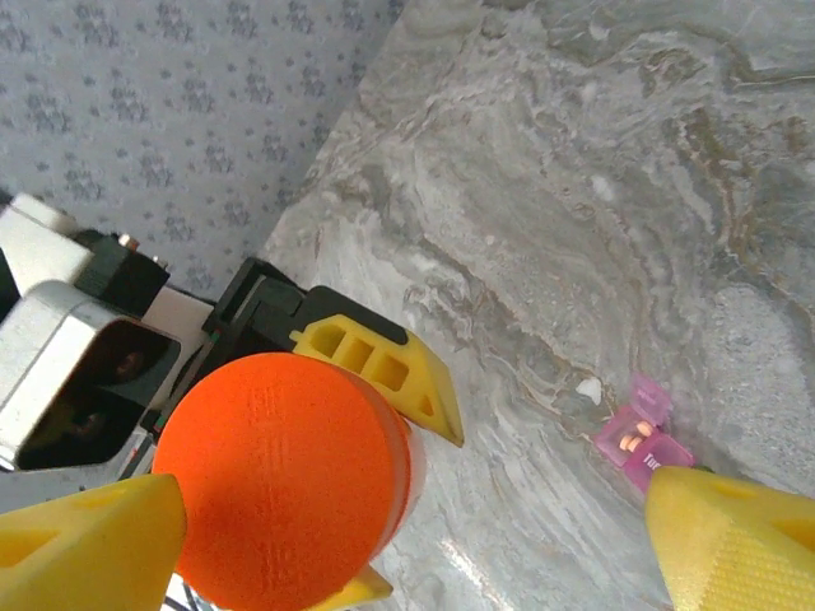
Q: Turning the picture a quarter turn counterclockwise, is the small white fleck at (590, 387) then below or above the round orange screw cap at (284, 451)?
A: above
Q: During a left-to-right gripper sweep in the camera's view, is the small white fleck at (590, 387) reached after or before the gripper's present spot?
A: after
